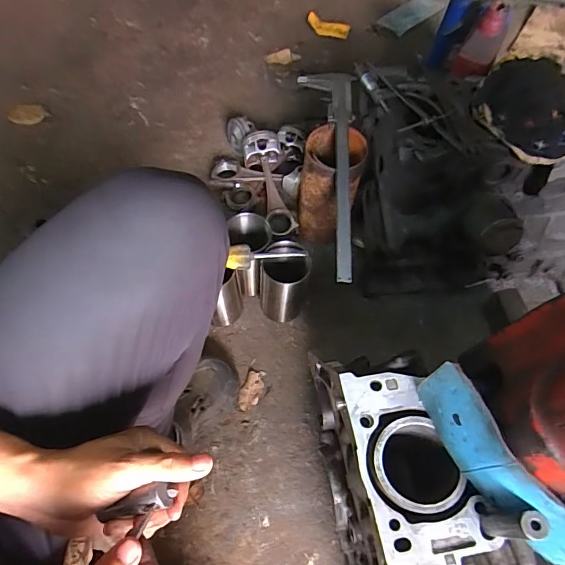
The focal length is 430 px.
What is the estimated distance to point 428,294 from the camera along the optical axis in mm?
797

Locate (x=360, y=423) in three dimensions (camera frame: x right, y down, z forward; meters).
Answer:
(0.076, 0.141, 0.410)

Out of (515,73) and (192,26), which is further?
(192,26)

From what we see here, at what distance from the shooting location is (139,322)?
32.5cm

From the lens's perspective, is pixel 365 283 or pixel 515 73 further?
pixel 365 283

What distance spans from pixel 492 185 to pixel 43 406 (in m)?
0.630

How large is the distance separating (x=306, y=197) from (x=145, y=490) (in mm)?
565

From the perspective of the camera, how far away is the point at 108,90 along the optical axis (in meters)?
1.062

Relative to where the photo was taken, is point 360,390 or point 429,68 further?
point 429,68

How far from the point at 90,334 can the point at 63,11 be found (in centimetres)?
124.7

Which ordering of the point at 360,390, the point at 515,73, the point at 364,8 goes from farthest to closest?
1. the point at 364,8
2. the point at 515,73
3. the point at 360,390

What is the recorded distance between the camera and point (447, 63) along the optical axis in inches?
37.18

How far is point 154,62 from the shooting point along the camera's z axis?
108.3 cm

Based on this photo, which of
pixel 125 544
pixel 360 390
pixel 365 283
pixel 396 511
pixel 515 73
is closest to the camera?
pixel 125 544

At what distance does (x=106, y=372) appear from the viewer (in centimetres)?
32.5

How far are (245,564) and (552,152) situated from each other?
2.298 ft

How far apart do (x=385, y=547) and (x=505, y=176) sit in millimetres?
527

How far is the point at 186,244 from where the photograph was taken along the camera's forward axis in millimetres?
322

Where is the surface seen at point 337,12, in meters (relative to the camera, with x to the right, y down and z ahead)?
(0.135, -0.671, 1.185)

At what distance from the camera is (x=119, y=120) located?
97.7 centimetres

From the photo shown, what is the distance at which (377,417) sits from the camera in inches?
16.42

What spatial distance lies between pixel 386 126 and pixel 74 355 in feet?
1.793

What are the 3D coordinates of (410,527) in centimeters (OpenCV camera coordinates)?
(11.6, 22.3, 36.6)
